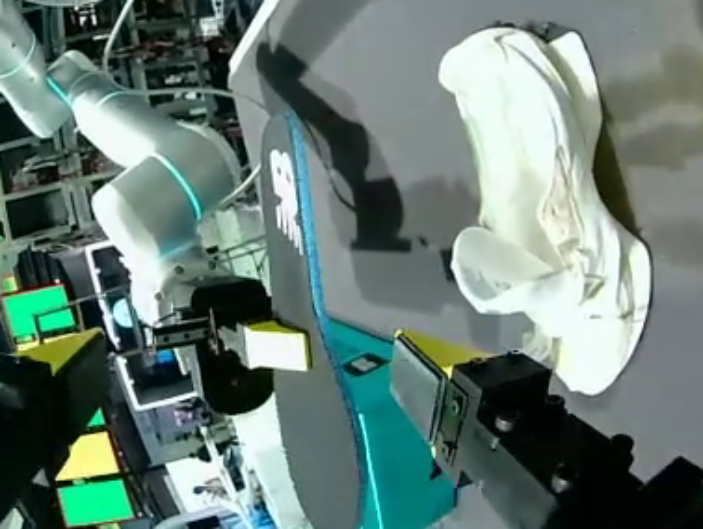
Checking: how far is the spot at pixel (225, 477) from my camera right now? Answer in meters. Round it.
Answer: Looks like 5.07 m.
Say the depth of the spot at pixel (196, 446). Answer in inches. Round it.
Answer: I'd say 232 in.
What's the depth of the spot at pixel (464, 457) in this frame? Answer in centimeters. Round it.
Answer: Somewhere near 7 cm.
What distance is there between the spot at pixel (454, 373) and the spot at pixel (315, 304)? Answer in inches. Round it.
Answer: About 5 in.
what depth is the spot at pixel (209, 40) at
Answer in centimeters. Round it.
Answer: 232 cm from the camera.
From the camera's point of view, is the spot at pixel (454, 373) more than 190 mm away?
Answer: No.
